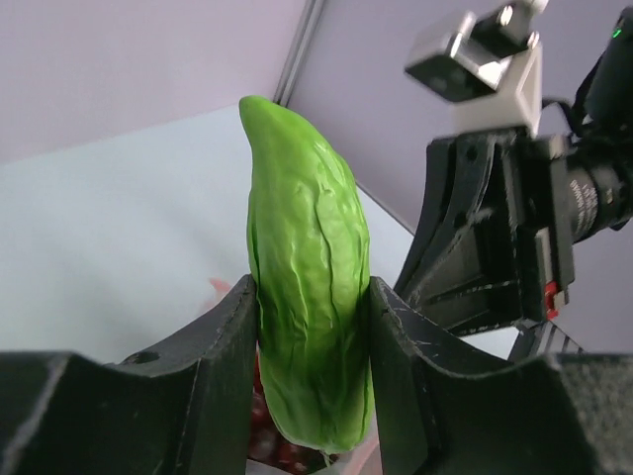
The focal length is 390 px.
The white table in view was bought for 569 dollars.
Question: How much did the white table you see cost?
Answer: 569 dollars

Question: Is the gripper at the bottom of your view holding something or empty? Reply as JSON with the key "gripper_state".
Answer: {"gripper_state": "holding something"}

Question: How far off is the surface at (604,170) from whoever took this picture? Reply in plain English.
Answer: Roughly 8.5 inches from the viewpoint.

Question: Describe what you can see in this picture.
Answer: A black gripper holds a shiny, long green item that looks like a pepper or a toy one over a white table, with another robotic gripper on the right and pale walls behind.

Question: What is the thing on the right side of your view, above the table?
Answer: It is another robotic gripper, mostly black, with a camera-like device mounted on it.

